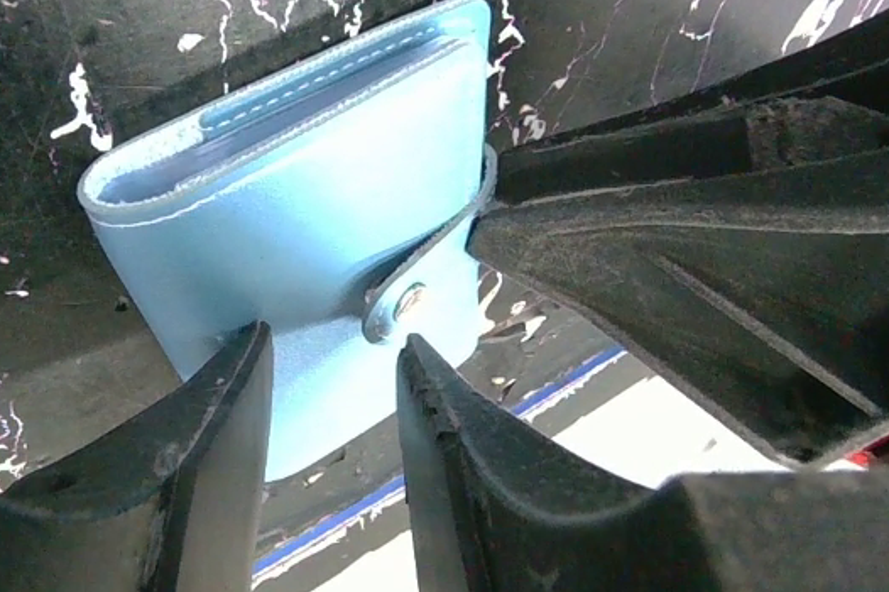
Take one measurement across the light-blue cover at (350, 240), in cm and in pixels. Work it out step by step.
Real size ≈ 7.1 cm
Edge pixels: (154, 333), (483, 178)
Size in pixels = sqrt((483 - 154)^2 + (333 - 178)^2) = 364 px
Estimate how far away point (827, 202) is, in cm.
11.2
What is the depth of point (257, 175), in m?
0.116
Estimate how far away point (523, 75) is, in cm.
16.4
